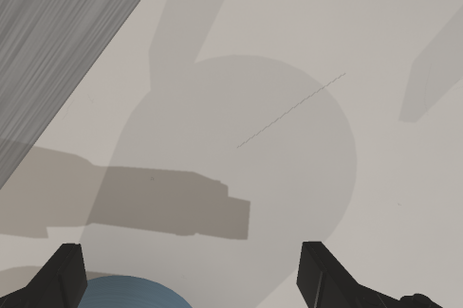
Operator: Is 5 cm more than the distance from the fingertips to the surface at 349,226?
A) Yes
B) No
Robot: B) No
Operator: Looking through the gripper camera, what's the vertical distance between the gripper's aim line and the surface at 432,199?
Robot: up 1.8 cm
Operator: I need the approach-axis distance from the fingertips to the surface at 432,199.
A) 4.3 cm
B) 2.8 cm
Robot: B) 2.8 cm
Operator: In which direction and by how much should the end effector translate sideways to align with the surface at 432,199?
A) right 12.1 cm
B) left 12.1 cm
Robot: A) right 12.1 cm
